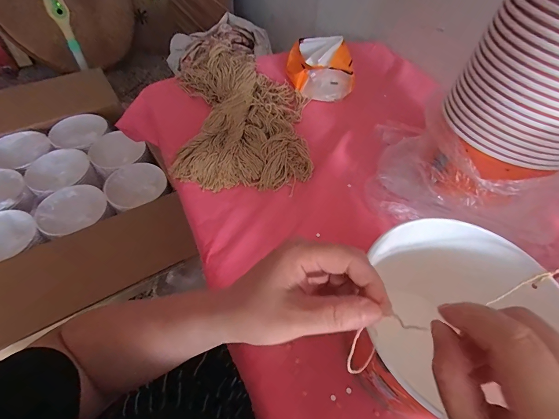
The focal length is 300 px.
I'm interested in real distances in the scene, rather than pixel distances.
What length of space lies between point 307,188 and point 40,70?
8.282 feet

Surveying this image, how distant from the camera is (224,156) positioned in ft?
1.528

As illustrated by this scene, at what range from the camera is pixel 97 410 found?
264mm

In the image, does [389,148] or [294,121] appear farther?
[294,121]

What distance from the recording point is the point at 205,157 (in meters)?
0.469

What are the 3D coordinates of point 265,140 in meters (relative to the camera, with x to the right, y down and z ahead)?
(-0.023, -0.109, 0.475)

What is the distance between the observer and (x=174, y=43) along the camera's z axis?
3.828ft

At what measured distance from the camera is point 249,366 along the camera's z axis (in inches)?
12.54

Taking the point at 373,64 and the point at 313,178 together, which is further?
the point at 373,64

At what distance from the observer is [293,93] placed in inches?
24.13

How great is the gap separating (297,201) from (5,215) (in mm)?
785

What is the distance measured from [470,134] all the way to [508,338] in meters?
0.300

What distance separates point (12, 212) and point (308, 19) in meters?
1.447

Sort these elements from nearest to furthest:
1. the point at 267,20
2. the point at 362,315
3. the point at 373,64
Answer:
1. the point at 362,315
2. the point at 373,64
3. the point at 267,20

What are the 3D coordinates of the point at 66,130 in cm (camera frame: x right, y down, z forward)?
(-68.7, -25.3, 96.9)

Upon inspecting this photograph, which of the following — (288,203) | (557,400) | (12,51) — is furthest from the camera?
(12,51)

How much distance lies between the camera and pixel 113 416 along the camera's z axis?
16.10 inches

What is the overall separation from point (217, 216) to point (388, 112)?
0.386 metres

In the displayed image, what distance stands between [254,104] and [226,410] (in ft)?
1.574

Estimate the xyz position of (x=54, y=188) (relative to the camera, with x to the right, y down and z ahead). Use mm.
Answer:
(-619, -57, 826)

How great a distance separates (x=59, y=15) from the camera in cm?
120.9

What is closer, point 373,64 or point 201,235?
point 201,235

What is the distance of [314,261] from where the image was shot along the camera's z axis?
19.8 centimetres
